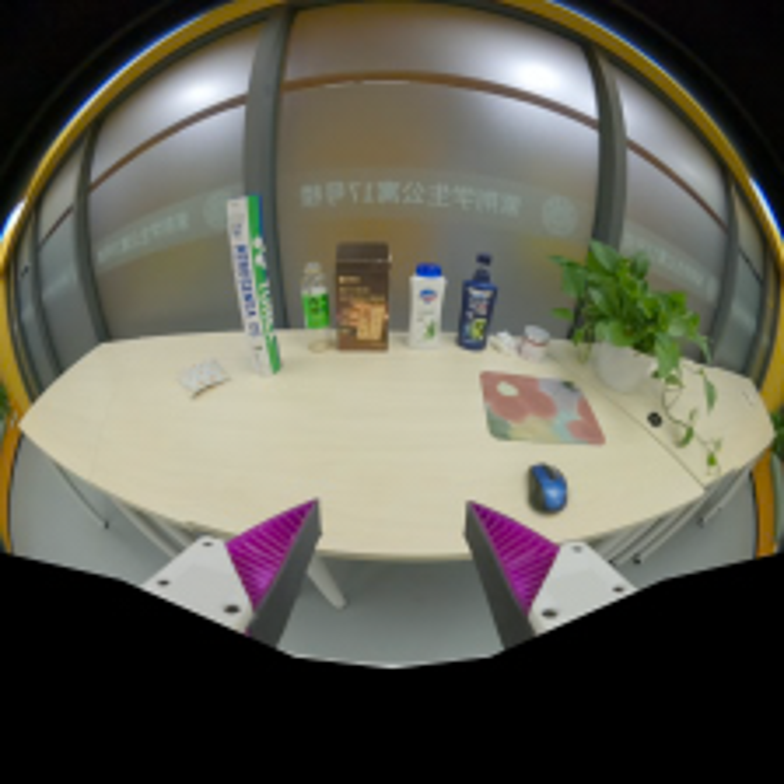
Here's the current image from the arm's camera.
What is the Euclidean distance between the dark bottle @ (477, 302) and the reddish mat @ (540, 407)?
They're about 274 mm apart.
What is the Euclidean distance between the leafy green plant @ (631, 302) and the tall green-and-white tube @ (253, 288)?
They're about 808 mm apart.
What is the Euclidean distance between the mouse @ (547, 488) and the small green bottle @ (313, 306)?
They're about 582 mm apart.
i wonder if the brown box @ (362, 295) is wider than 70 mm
Yes.
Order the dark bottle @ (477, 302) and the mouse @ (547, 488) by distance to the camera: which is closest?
The mouse is nearer.
